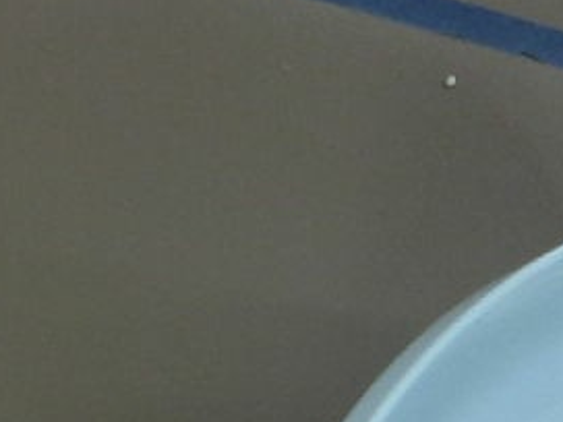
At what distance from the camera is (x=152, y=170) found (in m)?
0.234

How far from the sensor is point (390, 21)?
256mm

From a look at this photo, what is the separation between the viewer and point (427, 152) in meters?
0.261

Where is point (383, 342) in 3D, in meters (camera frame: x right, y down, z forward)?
(0.027, 0.034, 0.257)

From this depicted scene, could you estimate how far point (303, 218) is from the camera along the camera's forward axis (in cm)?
24.9

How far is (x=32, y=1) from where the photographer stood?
22.4 cm

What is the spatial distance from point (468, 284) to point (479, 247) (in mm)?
10

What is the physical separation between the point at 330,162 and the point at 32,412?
0.097 metres

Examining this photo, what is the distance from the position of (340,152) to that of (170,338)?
6.4 cm

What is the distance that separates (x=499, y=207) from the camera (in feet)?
0.882

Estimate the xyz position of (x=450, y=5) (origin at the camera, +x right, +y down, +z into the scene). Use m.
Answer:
(0.042, -0.052, 0.262)

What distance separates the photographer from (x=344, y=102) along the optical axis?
0.828ft

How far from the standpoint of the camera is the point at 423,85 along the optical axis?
0.260m

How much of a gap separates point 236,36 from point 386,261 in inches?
2.72

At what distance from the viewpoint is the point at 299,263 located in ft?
0.815

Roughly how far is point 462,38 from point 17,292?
131 mm

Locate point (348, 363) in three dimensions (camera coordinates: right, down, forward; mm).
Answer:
(17, 40, 254)
